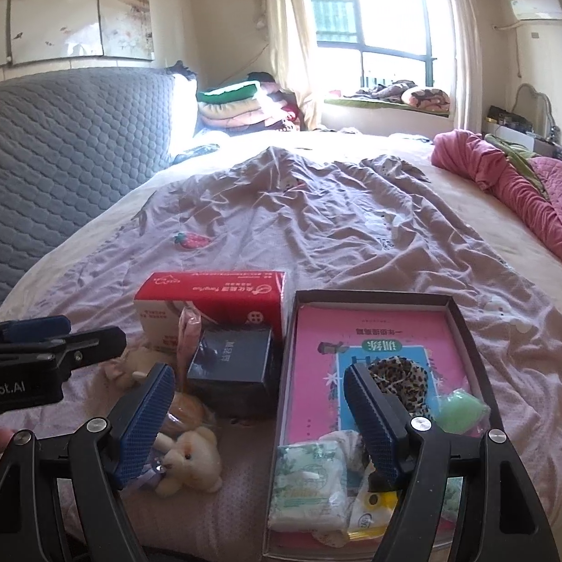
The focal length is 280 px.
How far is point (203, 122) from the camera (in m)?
1.634
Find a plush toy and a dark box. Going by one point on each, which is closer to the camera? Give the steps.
Plush toy: pixel (191, 461), depth ~ 20.2 cm
Dark box: pixel (235, 366), depth ~ 25.0 cm
Comparison: 20.2 < 25.0
Closer: plush toy
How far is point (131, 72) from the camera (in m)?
0.948
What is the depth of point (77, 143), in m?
0.679
